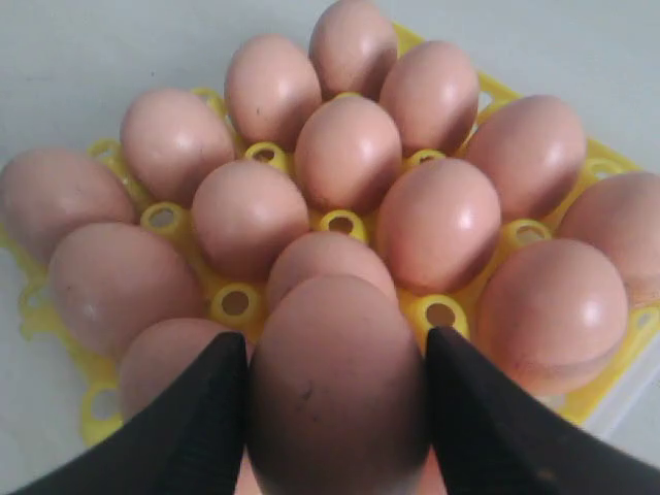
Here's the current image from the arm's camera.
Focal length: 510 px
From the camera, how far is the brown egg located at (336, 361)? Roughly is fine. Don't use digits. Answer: ninety-five millimetres
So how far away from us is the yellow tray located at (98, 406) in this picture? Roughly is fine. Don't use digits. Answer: one hundred fifty-five millimetres
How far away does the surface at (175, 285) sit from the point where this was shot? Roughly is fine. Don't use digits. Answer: one hundred sixty-two millimetres
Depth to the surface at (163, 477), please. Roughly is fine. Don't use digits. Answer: sixty-five millimetres
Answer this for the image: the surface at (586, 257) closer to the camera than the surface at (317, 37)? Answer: yes
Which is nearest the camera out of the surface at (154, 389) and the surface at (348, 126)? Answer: the surface at (154, 389)
